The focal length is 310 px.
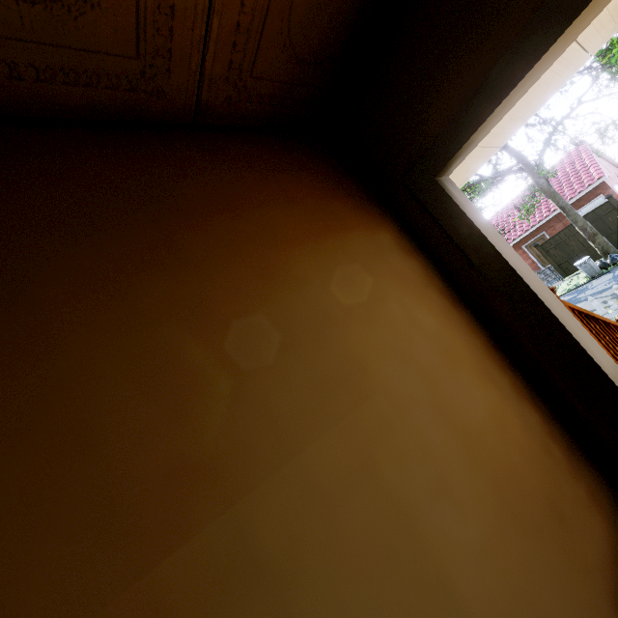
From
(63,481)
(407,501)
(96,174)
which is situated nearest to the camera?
(63,481)

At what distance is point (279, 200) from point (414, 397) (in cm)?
97

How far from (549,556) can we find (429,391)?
63 centimetres

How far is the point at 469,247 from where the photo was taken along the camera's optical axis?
1.51 m

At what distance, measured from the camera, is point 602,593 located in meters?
1.04

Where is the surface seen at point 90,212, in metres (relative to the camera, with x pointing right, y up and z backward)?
(-0.67, 0.29, -0.94)

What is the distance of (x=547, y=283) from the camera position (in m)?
20.5

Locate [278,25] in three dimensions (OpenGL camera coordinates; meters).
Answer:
(-0.12, 1.10, -1.20)

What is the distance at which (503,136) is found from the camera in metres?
3.56

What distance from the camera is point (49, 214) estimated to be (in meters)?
0.88

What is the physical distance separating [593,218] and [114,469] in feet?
74.7

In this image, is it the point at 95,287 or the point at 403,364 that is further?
the point at 403,364

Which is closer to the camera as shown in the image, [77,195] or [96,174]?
[77,195]

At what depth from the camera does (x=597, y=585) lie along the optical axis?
3.42 ft

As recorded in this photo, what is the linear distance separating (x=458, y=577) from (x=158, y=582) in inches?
30.8

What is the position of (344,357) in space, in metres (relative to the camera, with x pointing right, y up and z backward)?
(0.12, -0.17, -1.07)

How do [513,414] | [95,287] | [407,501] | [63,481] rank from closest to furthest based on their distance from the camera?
[63,481] → [95,287] → [407,501] → [513,414]

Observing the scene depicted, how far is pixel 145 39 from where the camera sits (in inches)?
39.8

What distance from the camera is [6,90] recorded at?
931 mm

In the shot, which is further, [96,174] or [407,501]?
[96,174]

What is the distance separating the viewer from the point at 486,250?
146cm

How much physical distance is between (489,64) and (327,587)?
6.08 feet

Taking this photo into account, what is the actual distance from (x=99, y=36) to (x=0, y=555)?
1.33 metres
